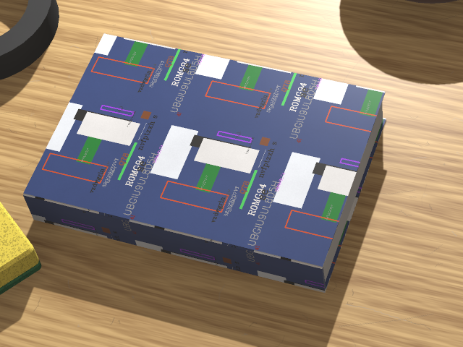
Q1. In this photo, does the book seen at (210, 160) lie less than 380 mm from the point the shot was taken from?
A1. no

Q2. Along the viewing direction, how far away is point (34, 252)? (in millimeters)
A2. about 862 mm

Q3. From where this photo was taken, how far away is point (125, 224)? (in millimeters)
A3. about 861 mm

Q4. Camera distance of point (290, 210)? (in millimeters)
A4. about 845 mm

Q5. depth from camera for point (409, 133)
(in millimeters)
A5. about 905 mm

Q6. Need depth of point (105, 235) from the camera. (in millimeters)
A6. about 883 mm

